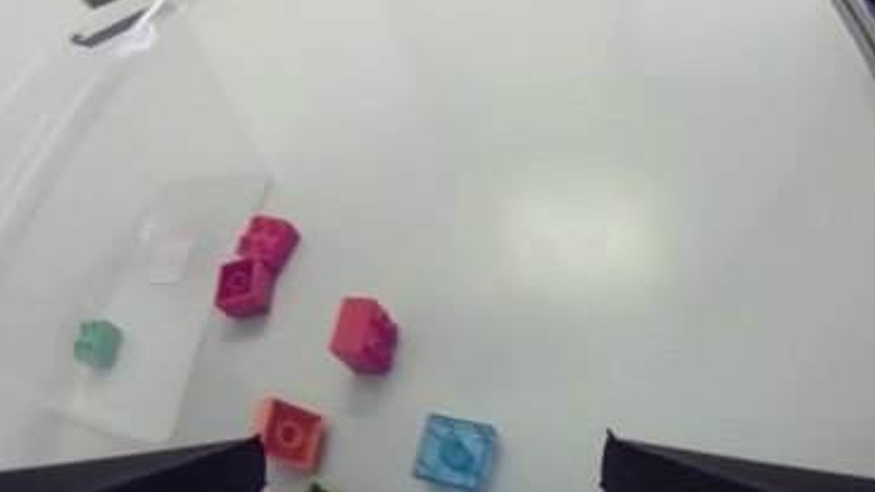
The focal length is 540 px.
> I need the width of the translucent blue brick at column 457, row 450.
3.5 centimeters
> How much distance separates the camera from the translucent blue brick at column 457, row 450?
24.4 centimeters
